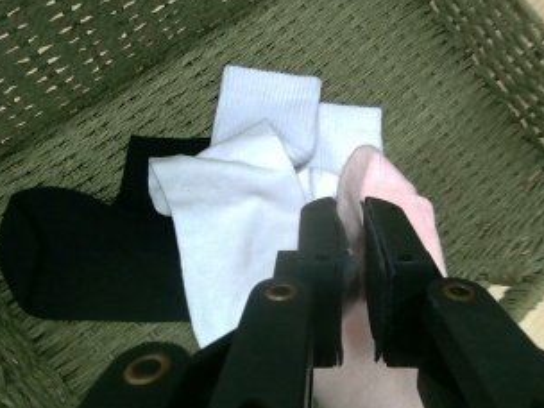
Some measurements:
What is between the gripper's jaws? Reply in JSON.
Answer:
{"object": "pink fabric item", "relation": "between", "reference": "gripper jaws"}
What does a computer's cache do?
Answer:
A cache keeps frequently used data close at hand so it can be accessed faster.
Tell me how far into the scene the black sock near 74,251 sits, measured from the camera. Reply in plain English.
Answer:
24.2 cm.
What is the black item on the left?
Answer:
a black sock
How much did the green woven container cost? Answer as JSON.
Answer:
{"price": null, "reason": "can't tell from the photo"}
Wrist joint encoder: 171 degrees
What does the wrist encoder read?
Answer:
The wrist joint encoder reads 171 degrees.
